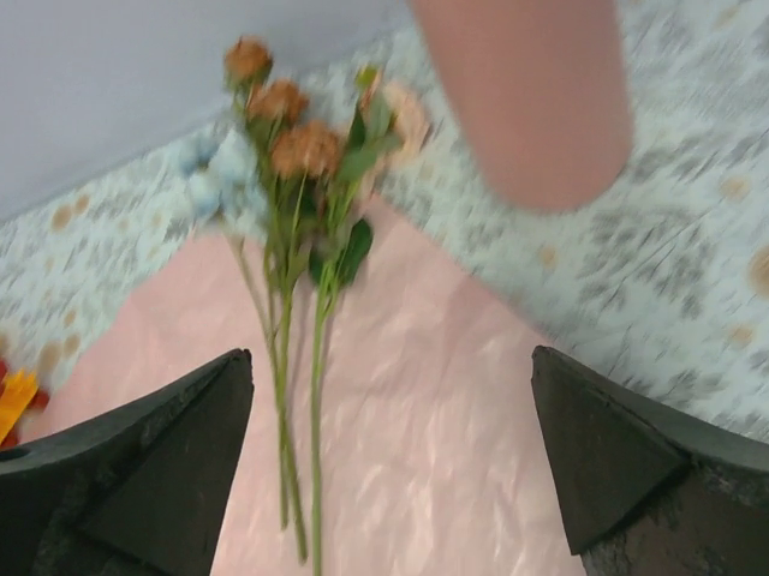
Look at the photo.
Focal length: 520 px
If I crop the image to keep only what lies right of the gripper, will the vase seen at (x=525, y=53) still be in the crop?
yes
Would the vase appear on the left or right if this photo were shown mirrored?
left
